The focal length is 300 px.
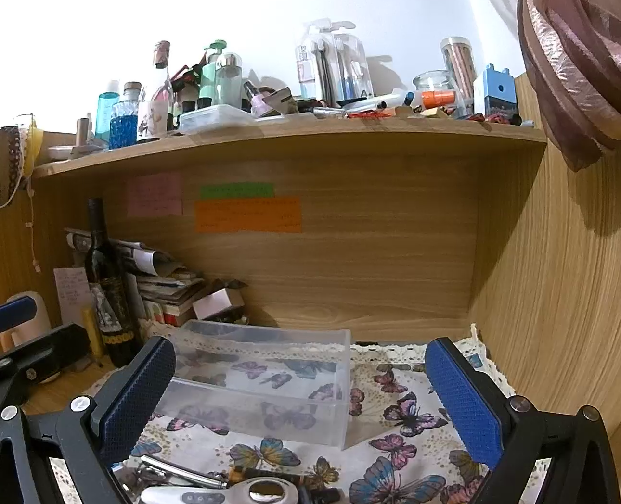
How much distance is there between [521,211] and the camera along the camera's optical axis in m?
0.312

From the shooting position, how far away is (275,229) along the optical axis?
0.526 m

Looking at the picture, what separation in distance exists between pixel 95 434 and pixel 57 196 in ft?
1.925

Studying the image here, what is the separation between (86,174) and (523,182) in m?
0.686

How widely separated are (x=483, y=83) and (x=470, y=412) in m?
0.392

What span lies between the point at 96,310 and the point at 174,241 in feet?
0.721

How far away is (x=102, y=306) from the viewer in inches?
15.17

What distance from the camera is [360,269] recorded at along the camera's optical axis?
0.520m

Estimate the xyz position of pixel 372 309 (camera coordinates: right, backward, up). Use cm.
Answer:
(11.5, -53.2, -10.5)

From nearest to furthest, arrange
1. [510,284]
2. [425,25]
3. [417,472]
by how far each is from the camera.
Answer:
[417,472] < [510,284] < [425,25]

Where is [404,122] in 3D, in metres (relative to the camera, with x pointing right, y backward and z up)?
(0.092, -0.260, 0.126)

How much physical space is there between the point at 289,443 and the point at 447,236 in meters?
0.410

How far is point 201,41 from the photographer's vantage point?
0.479 metres

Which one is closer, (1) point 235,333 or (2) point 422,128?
(2) point 422,128

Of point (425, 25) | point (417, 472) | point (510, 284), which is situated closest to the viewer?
point (417, 472)

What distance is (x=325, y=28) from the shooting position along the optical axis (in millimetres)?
393

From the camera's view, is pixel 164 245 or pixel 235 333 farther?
pixel 164 245

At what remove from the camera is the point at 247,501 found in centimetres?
18.1

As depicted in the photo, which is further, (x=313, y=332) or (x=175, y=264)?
(x=175, y=264)

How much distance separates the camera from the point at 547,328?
0.800ft

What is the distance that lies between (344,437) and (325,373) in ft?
0.503

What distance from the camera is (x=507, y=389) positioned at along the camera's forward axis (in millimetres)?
293

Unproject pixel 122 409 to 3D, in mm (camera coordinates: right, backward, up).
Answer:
(-53, -63, -45)
